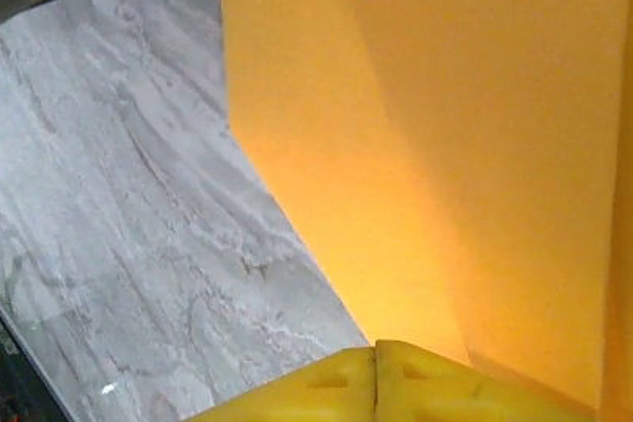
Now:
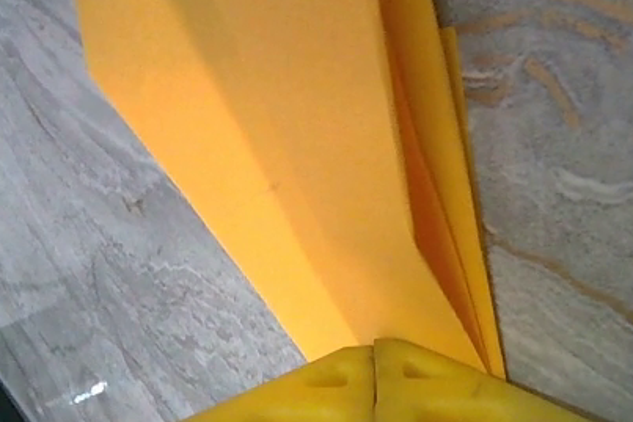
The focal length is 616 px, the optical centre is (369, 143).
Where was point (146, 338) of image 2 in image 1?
[246, 387]
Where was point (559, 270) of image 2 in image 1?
out of view
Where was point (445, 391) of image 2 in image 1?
on the gripper
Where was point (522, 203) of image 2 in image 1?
out of view
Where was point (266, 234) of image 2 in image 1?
[418, 334]
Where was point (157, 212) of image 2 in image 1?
[284, 282]
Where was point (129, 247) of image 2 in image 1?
[241, 303]
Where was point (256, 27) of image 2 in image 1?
[443, 153]
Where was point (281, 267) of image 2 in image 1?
hidden
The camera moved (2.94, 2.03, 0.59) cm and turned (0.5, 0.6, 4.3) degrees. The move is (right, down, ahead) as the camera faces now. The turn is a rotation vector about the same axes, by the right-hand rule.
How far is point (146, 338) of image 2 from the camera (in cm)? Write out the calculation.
Match in image 1: (246, 387)
Lens distortion: small
Corrected for the turn = (246, 387) rotated by (-0.5, -0.6, -4.3) degrees = (258, 403)
Parallax in x = 258 - 146 = 112 px
Pixels from centre = 258 - 369 = -111 px
Depth = (focal length × move right - pixels from centre × move ahead) / parallax = (616 × 2.94 - (-111) × 0.59) / 112 = (1811.04 - (-65.49)) / 112 = 1876.53 / 112 = 16.8 cm
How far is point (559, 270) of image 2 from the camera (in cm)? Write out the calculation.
Match in image 1: out of view, so can't triangulate
Estimated depth ≈ 6.9 cm
